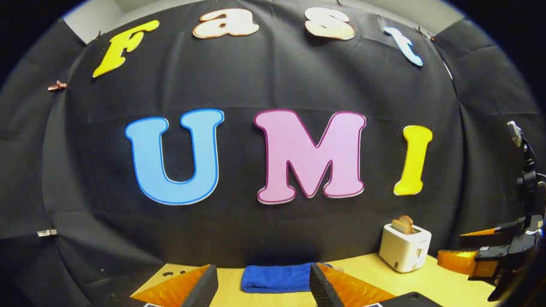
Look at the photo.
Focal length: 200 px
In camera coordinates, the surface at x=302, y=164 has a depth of 54.9 centimeters.
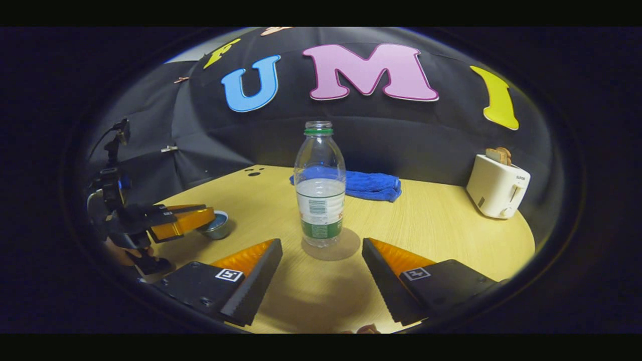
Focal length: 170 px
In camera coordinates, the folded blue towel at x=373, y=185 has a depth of 42.3 centimeters.
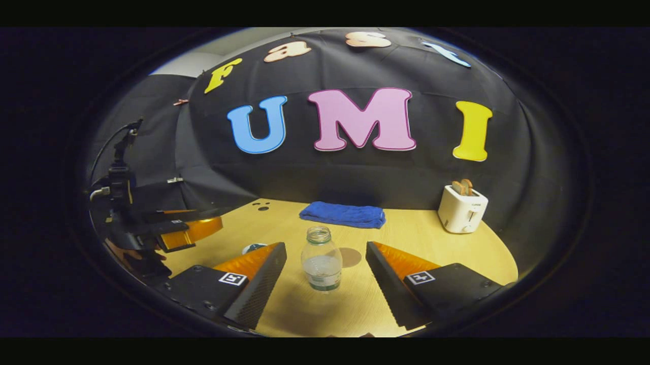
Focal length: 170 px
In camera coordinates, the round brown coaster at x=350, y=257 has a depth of 40.3 centimeters.
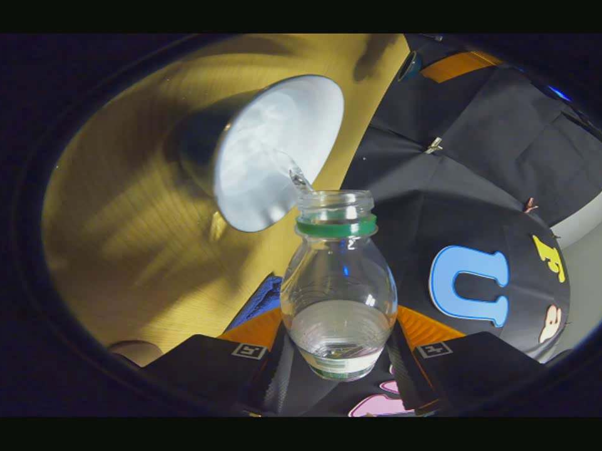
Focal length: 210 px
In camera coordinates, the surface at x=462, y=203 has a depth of 43.6 centimeters.
